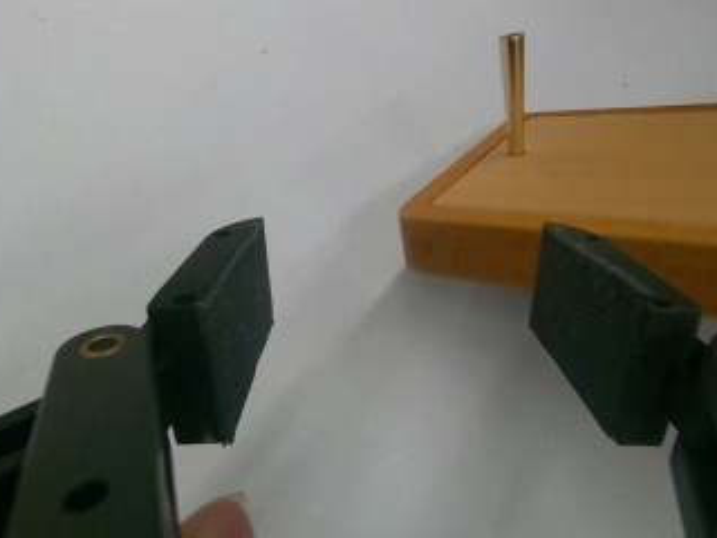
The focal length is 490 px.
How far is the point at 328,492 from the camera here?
13.8 cm

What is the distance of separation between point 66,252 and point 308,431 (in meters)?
0.10

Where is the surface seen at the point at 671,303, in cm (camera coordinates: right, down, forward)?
(4.9, 0.5, 7.4)

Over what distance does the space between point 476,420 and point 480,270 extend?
0.05 meters

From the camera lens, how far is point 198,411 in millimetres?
75

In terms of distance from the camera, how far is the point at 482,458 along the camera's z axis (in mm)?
150

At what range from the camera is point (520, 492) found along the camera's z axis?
0.15 meters

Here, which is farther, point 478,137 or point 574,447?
point 478,137

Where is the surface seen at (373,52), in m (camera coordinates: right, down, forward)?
(0.008, -0.113, 0.253)

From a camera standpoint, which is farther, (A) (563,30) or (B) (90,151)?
(A) (563,30)

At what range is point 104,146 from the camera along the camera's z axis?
0.19 m

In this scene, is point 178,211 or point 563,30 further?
point 563,30

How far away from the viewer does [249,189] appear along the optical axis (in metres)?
0.19

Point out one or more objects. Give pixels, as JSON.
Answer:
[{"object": "pin", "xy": [511, 95]}]

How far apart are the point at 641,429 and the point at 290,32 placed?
0.24 metres

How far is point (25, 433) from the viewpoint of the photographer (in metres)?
0.06

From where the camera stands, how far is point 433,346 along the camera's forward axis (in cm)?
16.9

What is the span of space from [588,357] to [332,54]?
0.21 metres
